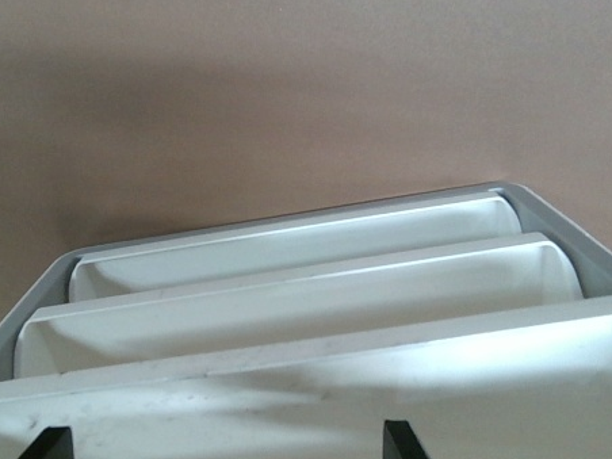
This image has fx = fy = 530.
Question: Tell me the distance from the camera to the point at 247,114. No need to be exact. Reply in plain English.
Answer: It's 0.29 m away.

Question: Tell me the distance from the camera to the point at 596,286. No need to be exact. Reply in plain English.
Answer: It's 0.22 m away.

Question: Tell me the distance from the camera to the point at 230,16. No need to be exact. Reply in plain English.
Answer: It's 0.27 m away.

Question: Tell me the distance from the camera to the point at 3,287. No need to be exact. Reply in plain English.
Answer: It's 0.33 m away.

Question: Tell me the distance from the camera to the point at 169,333. No need to be exact. Reply in plain English.
Answer: It's 0.25 m away.

